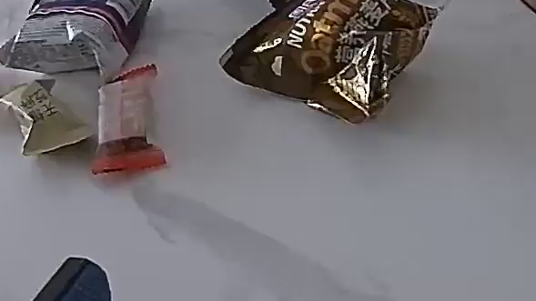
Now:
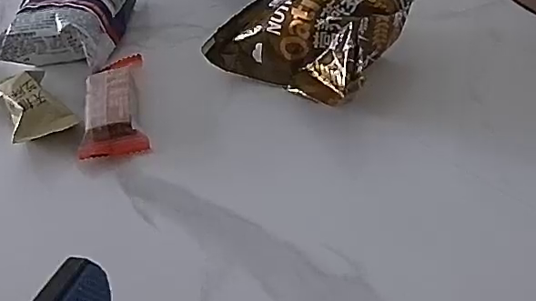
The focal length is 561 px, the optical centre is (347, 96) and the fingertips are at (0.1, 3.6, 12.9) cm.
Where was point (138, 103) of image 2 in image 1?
[153, 115]
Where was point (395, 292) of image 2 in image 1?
out of view
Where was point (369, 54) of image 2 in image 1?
[392, 69]
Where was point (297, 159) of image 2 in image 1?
[317, 176]
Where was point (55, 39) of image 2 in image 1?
[67, 47]
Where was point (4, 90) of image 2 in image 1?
[13, 100]
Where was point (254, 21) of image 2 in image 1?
[273, 33]
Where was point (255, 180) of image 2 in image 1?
[275, 197]
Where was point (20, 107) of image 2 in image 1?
[30, 118]
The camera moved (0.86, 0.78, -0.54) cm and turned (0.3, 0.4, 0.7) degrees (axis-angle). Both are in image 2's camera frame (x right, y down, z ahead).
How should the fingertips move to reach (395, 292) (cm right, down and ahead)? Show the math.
Same point in image 1: out of view, so can't triangulate
Estimated depth ≈ 21.6 cm
Right of the camera ≈ 1.9 cm
Down from the camera ≈ 7.9 cm
Offset = (right, down, depth) − fingertips = (1.9, 7.9, 21.6) − (0.1, 3.6, 12.9) = (1.8, 4.3, 8.7) cm
Would closing now pinch that exact spot? no
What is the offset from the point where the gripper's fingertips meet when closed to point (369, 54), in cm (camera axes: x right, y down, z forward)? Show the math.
Same point in image 1: (392, 69)
Lens distortion: small
With the camera's turn undone = (392, 69) rotated by (-0.3, -0.4, -0.7) degrees = (388, 71)
Disparity in x = 388 − 369 = 19 px
Pixels from centre = 388 − 347 = 41 px
Depth = (focal length × move right − pixels from centre × move ahead) ÷ disparity = (561 × 0.86 − 41 × (-0.54)) ÷ 19 = (482.46 − (-22.14)) ÷ 19 = 504.6 ÷ 19 = 26.6 cm
Right of the camera = (x − centre x) × depth ÷ focal length = (369 − 347) × 26.6 ÷ 561 = 1.0 cm
Down from the camera = (y − centre y) × depth ÷ focal length = (54 − 96) × 26.6 ÷ 561 = -2.0 cm
Offset = (right, down, depth) − fingertips = (1.0, -2.0, 26.6) − (0.1, 3.6, 12.9) = (0.9, -5.6, 13.7) cm
Would closing now pinch that exact spot? no
